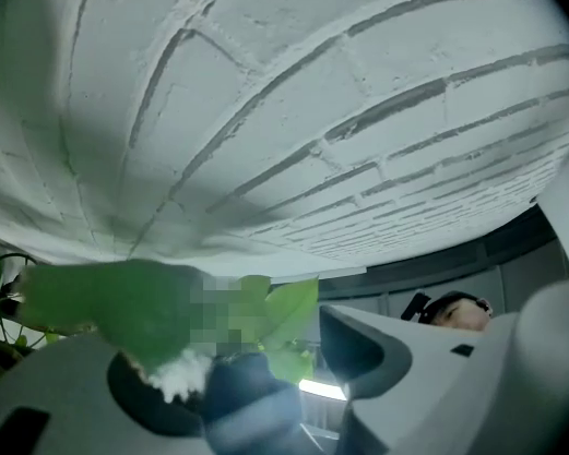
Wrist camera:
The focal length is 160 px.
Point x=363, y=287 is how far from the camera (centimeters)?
Approximately 218.3 cm.

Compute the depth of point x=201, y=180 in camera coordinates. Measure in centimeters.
It's about 17.7 cm away.

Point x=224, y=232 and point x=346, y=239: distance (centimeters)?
I'd say 36.7 cm.

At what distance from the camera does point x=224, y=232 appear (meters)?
About 0.347 m from the camera.

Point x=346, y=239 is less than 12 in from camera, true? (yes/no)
No.

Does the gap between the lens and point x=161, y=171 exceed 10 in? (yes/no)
No.

